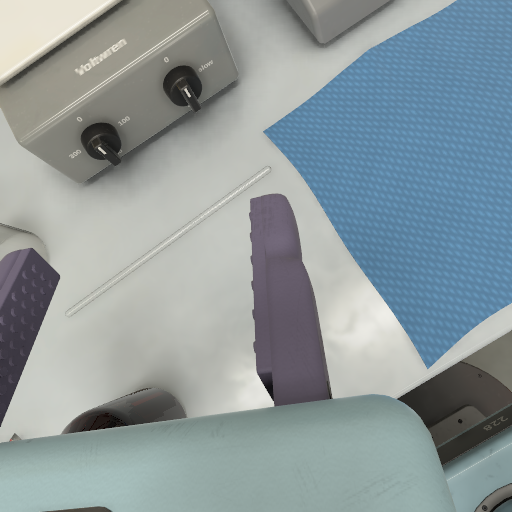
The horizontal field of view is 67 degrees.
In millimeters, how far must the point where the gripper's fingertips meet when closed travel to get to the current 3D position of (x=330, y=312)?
241

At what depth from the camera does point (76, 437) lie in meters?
0.063

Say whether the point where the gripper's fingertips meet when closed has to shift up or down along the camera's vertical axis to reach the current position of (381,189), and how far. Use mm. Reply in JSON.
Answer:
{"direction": "up", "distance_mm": 49}

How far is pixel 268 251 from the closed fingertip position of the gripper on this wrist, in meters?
0.024

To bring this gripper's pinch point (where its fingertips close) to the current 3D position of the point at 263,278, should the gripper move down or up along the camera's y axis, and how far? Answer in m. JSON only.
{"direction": "down", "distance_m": 0.017}

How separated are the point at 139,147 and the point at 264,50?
163 millimetres

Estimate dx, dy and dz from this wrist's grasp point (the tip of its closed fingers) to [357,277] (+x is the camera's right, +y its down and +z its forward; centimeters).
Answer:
(9.1, 3.1, 22.4)

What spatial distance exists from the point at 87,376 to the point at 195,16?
1.104 feet

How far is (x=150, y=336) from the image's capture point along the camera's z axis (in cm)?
36.6

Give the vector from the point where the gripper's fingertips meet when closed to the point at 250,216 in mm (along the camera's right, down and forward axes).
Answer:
(-1, 0, -9)

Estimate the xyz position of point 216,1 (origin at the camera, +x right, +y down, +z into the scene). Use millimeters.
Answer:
(-43, -274, 413)

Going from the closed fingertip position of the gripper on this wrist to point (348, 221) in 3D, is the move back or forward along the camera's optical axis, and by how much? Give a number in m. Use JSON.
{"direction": "forward", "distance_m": 0.232}

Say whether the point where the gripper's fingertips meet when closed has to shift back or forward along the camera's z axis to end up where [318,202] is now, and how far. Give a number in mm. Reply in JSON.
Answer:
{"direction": "forward", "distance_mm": 240}

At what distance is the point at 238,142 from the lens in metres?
0.382

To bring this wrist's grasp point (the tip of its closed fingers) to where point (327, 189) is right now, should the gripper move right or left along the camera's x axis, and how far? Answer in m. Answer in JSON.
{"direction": "right", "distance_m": 0.067}

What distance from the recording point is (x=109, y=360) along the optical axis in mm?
369

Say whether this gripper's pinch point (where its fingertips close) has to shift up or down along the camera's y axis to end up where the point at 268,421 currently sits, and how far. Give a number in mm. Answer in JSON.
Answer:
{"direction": "down", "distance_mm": 36}

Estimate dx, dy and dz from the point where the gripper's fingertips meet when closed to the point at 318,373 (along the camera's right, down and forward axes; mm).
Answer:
(12, 34, -46)

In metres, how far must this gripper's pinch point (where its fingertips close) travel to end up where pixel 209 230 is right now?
0.259

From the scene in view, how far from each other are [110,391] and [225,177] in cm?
23.4
